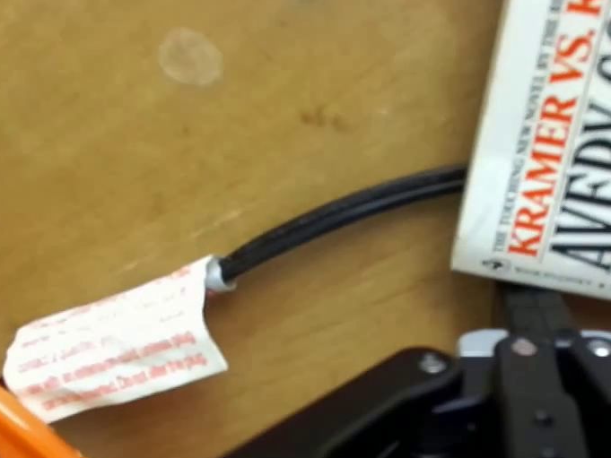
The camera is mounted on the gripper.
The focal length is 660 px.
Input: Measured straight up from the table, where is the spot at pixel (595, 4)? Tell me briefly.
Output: It's 2.8 centimetres up.
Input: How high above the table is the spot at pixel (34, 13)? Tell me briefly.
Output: It's 0.0 centimetres up.
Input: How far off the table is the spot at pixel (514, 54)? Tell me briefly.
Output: Its height is 2.7 centimetres.
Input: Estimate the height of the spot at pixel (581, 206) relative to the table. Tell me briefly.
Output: It's 2.5 centimetres up.
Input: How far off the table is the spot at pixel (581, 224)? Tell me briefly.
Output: Its height is 2.5 centimetres.
